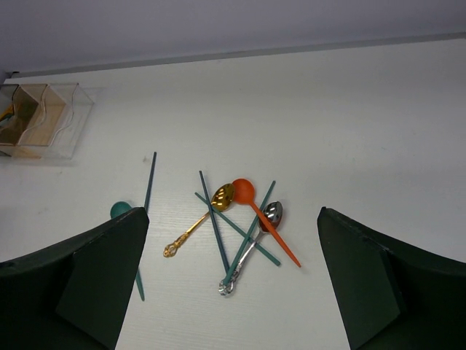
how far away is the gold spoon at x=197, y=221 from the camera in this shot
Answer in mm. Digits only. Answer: 485
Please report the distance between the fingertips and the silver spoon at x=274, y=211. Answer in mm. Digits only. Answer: 306
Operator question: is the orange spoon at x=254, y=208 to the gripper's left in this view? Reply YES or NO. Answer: NO
